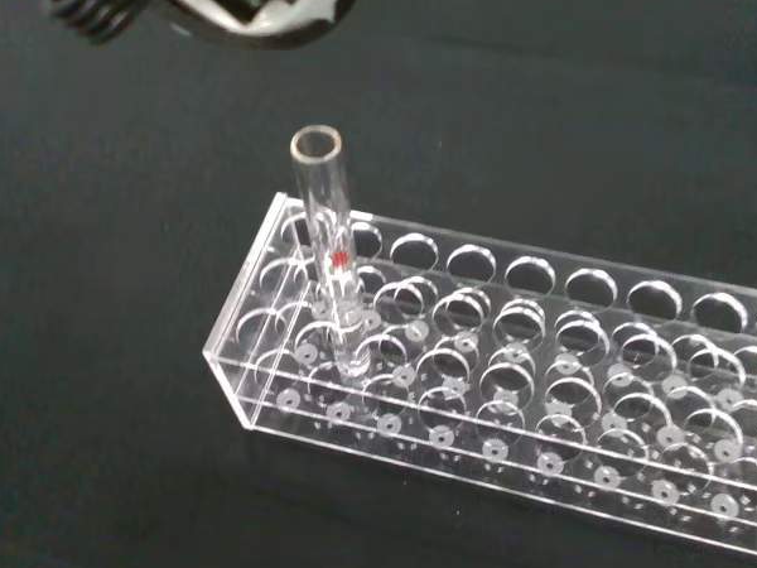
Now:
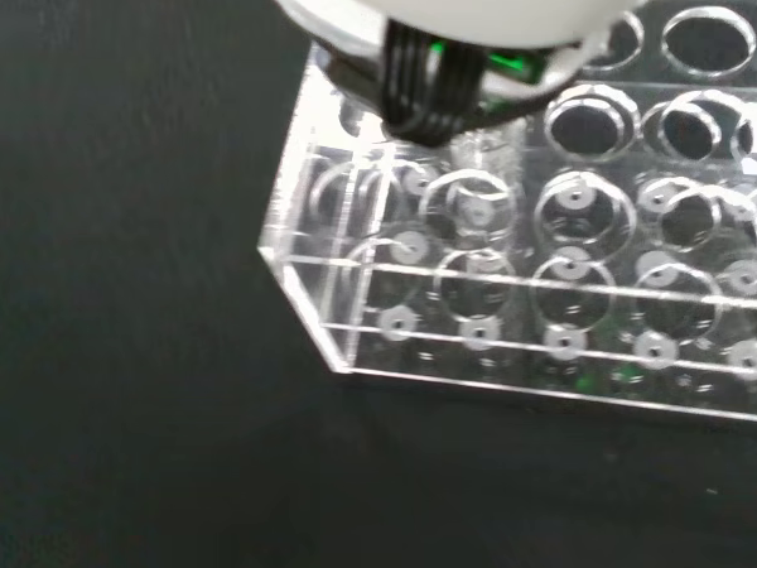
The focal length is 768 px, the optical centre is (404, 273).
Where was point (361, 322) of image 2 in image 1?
[263, 399]
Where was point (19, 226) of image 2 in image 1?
[58, 307]
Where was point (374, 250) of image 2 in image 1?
[279, 356]
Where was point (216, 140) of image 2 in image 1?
[195, 267]
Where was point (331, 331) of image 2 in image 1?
[243, 402]
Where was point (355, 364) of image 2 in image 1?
[256, 423]
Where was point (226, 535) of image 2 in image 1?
[158, 520]
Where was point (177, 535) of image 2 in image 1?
[128, 516]
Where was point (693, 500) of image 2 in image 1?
[439, 531]
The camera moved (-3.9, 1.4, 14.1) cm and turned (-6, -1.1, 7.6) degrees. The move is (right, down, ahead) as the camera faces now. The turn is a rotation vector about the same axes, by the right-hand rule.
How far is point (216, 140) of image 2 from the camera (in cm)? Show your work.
Same point in image 1: (195, 267)
Lens distortion: small
With the camera's turn undone = (195, 267) rotated by (6, 1.1, -7.6) degrees = (206, 213)
Disparity in y = 213 - 140 = 73 px
Pixels from centre = 213 - 273 = -60 px
Depth = (focal length * move down - pixels from centre * move ahead) / disparity = (768 * 1.4 - (-60) * 14.1) / 73 = (1075.2 - (-846)) / 73 = 1921.2 / 73 = 26.3 cm
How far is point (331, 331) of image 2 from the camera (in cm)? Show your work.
Same point in image 1: (243, 402)
Lens distortion: small
With the camera's turn undone = (243, 402) rotated by (6, 1.1, -7.6) degrees = (273, 339)
Disparity in x = 273 - 331 = -58 px
Pixels from centre = 273 - 404 = -131 px
Depth = (focal length * move right - pixels from centre * move ahead) / disparity = (768 * (-3.9) - (-131) * 14.1) / (-58) = (-2995.2 - (-1847.1)) / (-58) = -1148.1 / (-58) = 19.8 cm
